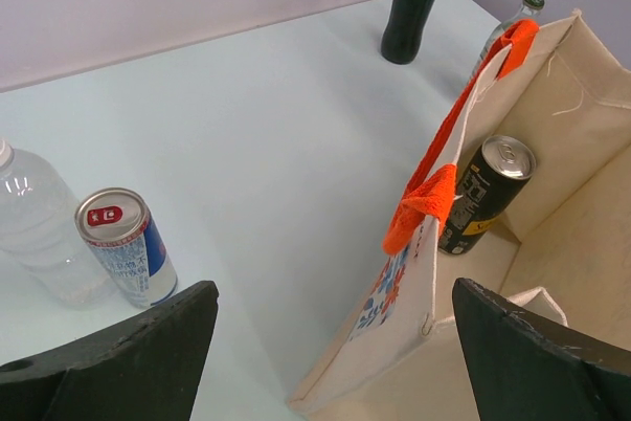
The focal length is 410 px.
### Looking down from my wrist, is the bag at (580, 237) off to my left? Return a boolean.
false

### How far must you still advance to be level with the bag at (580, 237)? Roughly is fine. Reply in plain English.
The forward offset of the bag at (580, 237) from the gripper's fingertips along the gripper's pointing direction is 16 centimeters.

